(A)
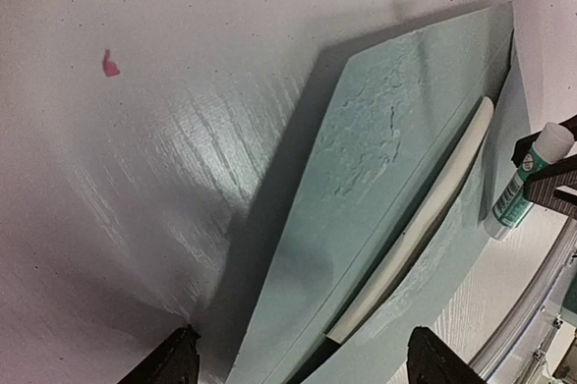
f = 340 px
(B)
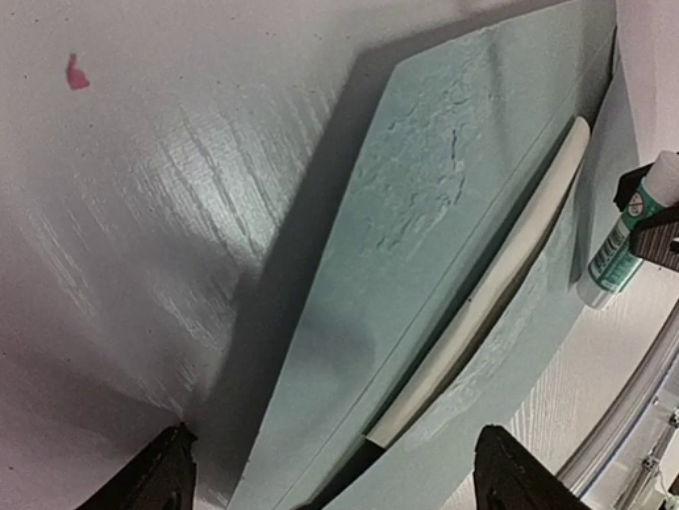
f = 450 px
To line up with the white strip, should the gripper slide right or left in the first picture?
right
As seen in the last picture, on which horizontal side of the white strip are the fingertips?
left
